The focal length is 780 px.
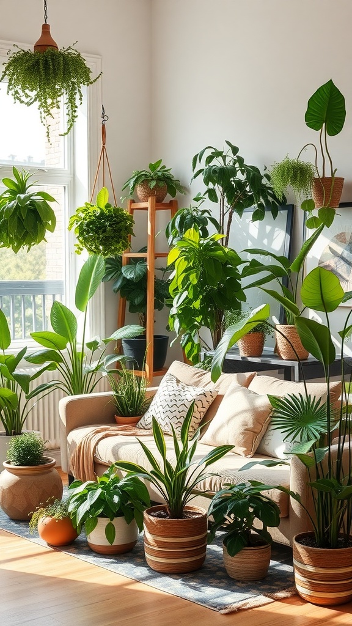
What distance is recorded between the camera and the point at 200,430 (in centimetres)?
456

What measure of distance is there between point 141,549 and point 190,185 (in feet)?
9.70

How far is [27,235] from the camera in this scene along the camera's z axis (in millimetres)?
4629

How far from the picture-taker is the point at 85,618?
3.10 metres

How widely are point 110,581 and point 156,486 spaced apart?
0.48m

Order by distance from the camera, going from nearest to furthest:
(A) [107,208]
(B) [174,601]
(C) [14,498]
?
1. (B) [174,601]
2. (C) [14,498]
3. (A) [107,208]

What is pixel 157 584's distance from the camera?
3445 millimetres

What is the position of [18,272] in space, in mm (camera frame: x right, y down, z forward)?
(-1191, -306, 5879)

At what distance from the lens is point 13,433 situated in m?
4.89

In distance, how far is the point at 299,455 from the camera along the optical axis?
3.22 m

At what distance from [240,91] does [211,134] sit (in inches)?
16.0

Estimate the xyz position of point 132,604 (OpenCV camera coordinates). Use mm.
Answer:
(-181, 1211, 3234)

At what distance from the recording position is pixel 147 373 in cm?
566

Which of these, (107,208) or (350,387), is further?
(107,208)

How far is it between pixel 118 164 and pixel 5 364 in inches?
81.1

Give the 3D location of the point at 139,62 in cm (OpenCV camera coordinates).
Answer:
(-30, -202, 627)

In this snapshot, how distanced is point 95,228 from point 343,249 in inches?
65.4

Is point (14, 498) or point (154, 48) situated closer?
point (14, 498)

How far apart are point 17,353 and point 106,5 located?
2751 millimetres

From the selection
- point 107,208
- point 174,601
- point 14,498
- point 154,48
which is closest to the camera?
point 174,601

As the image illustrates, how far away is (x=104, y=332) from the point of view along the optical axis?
6.14 m

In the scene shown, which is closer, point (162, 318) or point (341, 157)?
point (341, 157)

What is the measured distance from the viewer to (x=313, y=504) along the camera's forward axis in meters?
3.42
